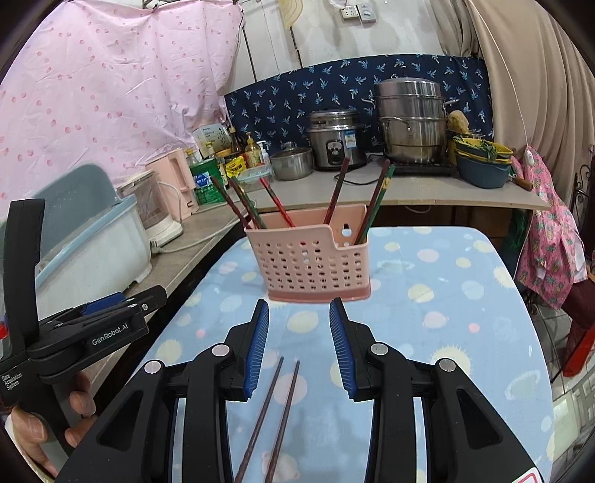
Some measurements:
the pink basket at (x=312, y=262) depth (mm) = 346
width of the pink basket at (x=312, y=262) (mm) = 177
d(the pink basket at (x=312, y=262), the chopstick at (x=255, y=435)) (mm) = 259
depth at the chopstick at (x=255, y=435) (mm) = 210
